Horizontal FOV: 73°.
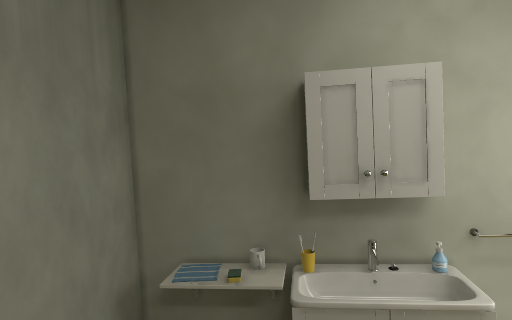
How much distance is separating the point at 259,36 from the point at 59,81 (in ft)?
3.224

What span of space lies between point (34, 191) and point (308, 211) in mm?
1252

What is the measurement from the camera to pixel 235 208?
6.251ft

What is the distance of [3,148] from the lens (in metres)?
1.146

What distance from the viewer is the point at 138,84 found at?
76.50 inches

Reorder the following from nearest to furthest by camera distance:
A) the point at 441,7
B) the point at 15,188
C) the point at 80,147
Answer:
the point at 15,188, the point at 80,147, the point at 441,7

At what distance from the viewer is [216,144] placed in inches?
74.76

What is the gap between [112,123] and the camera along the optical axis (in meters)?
1.800

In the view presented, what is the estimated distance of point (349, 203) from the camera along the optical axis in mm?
1814

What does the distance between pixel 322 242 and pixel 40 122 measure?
142.0cm

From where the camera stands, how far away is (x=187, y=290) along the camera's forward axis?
197.5 centimetres

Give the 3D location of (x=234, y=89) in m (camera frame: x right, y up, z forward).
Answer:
(-0.117, 0.382, 1.866)

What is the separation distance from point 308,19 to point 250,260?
4.262 ft

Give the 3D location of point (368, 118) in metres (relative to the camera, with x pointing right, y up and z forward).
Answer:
(0.511, 0.188, 1.563)

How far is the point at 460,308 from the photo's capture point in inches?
52.52

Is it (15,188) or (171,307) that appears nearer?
(15,188)

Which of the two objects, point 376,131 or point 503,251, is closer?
point 376,131

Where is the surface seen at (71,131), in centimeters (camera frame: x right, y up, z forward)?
(-79.4, 12.3, 148.2)

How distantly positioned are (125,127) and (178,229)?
0.647m

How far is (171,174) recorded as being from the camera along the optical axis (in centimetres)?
194.7

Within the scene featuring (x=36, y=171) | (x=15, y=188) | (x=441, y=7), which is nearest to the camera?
(x=15, y=188)

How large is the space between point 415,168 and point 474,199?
1.448 feet

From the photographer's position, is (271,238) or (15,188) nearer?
(15,188)
